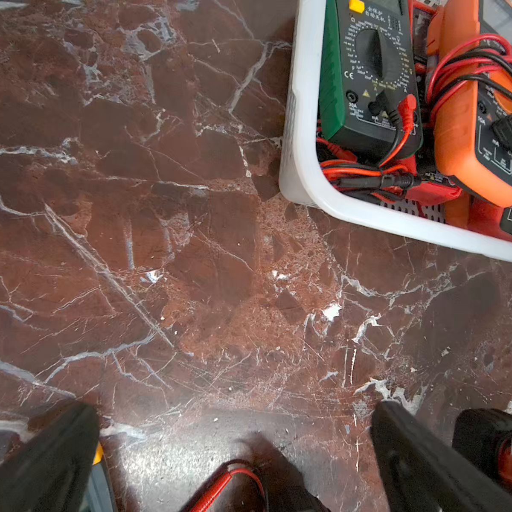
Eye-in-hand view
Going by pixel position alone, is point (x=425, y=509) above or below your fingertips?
below
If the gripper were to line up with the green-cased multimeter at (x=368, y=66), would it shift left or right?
right
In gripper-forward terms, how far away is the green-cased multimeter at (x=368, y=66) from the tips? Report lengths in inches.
7.4
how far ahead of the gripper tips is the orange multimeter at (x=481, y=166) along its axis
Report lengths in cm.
13.7
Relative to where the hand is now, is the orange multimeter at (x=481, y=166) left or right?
right
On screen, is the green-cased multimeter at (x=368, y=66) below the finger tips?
no
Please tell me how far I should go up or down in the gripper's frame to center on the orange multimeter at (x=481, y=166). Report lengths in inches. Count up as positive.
2.0
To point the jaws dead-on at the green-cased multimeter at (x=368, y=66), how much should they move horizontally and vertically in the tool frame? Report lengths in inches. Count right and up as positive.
3.9, 4.3
